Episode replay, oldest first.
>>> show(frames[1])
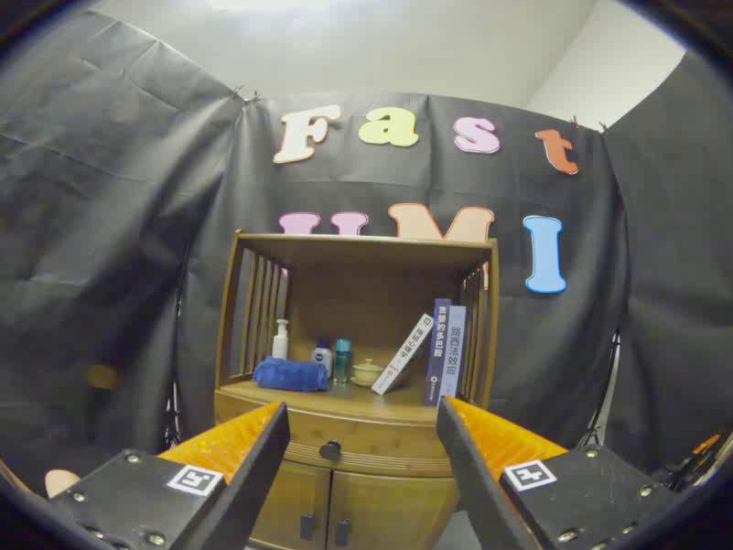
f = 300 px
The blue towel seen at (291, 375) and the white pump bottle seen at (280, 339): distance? ~20 centimetres
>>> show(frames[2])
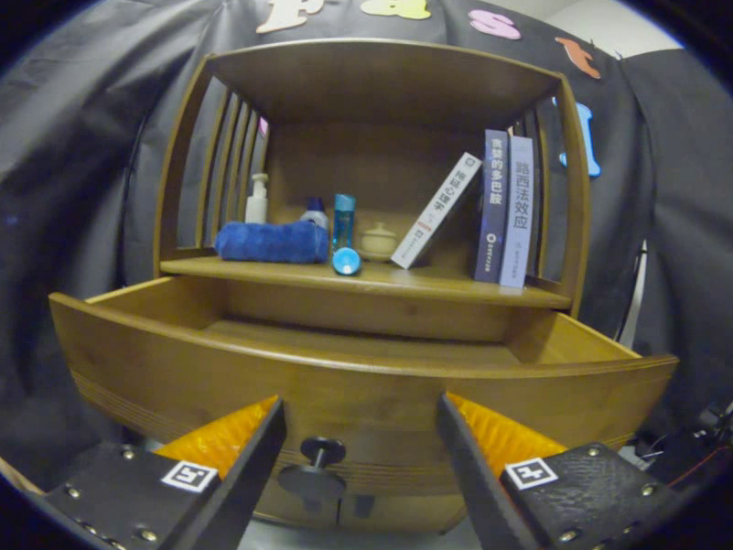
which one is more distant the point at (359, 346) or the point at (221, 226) the point at (221, 226)
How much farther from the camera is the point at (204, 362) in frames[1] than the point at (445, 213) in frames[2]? 37 centimetres
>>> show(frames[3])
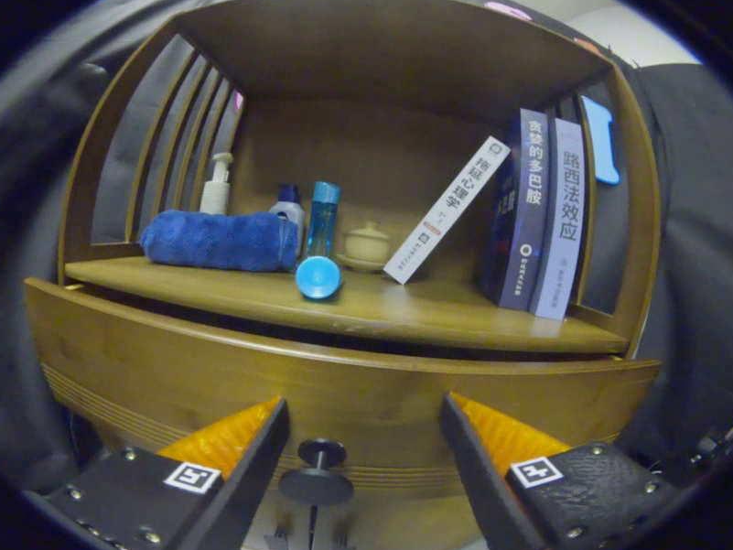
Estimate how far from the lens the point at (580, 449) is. ~6 centimetres
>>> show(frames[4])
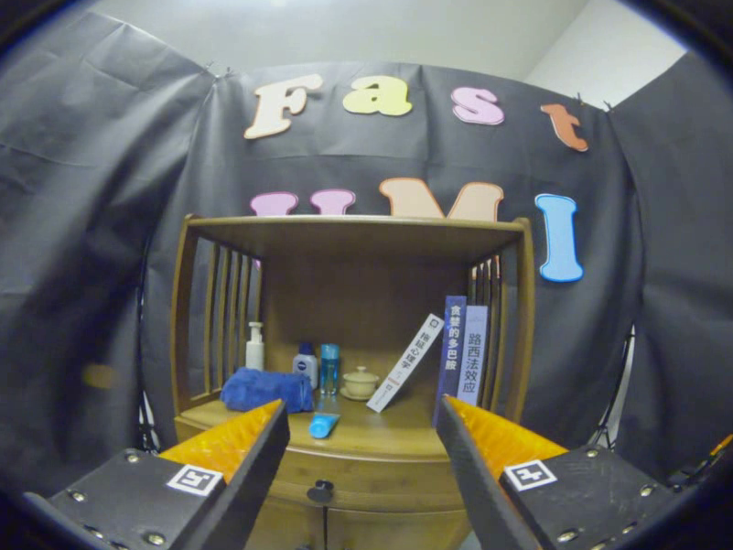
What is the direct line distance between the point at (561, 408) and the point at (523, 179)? ~83 centimetres
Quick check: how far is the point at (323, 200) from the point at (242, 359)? ~54 centimetres
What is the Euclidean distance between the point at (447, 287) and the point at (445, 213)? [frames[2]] ~19 centimetres
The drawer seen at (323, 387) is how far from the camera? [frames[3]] ~14 centimetres
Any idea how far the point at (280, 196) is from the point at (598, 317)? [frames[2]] ~98 centimetres
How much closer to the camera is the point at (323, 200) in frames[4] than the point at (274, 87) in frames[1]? 51 centimetres
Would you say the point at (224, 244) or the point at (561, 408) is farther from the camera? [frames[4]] the point at (561, 408)
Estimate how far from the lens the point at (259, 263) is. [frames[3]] ~30 centimetres
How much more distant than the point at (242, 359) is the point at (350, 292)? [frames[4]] ~10 centimetres
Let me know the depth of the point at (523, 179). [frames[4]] ~81 centimetres
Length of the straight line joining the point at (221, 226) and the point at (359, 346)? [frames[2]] ~36 centimetres
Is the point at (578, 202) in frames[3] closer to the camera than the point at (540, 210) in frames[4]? yes
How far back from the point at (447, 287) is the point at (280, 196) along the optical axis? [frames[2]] ~32 centimetres
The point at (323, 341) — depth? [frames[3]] ~19 centimetres
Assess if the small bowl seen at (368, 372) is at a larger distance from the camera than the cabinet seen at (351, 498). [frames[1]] yes
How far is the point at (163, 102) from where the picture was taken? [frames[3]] ~25 centimetres
